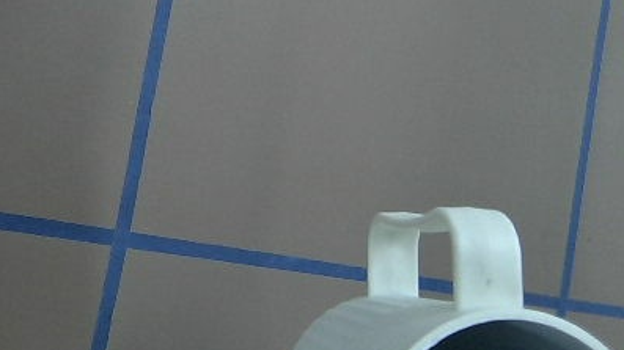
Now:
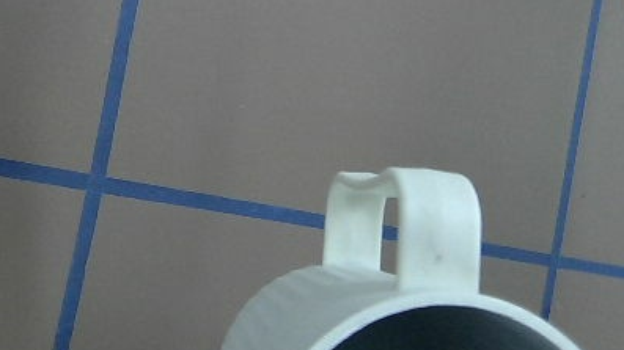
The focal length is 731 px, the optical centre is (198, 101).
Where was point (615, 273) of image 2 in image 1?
[622, 316]
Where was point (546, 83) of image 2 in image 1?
[550, 132]
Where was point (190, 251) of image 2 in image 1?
[211, 302]
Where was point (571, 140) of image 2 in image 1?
[576, 186]
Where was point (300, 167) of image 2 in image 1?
[315, 218]
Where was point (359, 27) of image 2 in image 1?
[369, 83]
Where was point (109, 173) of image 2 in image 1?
[133, 228]
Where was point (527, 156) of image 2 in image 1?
[533, 202]
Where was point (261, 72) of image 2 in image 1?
[277, 129]
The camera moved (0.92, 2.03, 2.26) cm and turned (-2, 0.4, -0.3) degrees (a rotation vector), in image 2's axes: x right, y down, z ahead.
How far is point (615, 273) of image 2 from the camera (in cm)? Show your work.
In image 1: (622, 316)
Lens distortion: small
Corrected for the turn = (622, 316) rotated by (2, -0.4, 0.3) degrees = (610, 290)
Parallax in y = 290 − 273 = 17 px
Pixels from centre = 290 − 101 = 189 px
Depth = (focal length × move down − pixels from centre × move ahead) ÷ parallax = (731 × 2.03 − 189 × 2.26) ÷ 17 = (1483.93 − 427.14) ÷ 17 = 1056.79 ÷ 17 = 62.2 cm
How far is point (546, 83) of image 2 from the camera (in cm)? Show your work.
In image 1: (550, 132)
Lens distortion: small
Corrected for the turn = (550, 132) rotated by (2, -0.4, 0.3) degrees = (543, 108)
Parallax in y = 108 − 83 = 25 px
Pixels from centre = 108 − 101 = 7 px
Depth = (focal length × move down − pixels from centre × move ahead) ÷ parallax = (731 × 2.03 − 7 × 2.26) ÷ 25 = (1483.93 − 15.82) ÷ 25 = 1468.11 ÷ 25 = 58.7 cm
